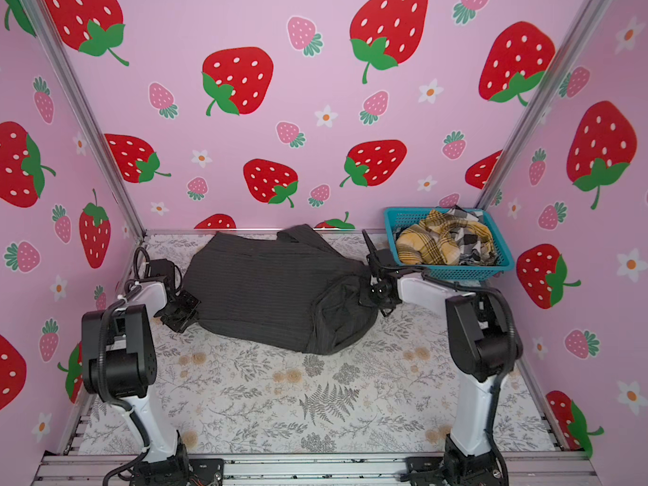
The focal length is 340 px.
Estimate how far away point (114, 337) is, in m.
0.56
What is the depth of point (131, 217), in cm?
118.6
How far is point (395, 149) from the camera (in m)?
1.03
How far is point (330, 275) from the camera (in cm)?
109.3
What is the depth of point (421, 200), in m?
1.17
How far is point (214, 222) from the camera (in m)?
1.25
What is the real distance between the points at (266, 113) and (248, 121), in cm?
5.4
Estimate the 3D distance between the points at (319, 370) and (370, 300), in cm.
23.4
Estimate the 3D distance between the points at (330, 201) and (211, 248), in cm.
44.0
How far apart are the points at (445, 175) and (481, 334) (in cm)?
71.1
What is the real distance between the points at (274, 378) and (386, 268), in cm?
40.3
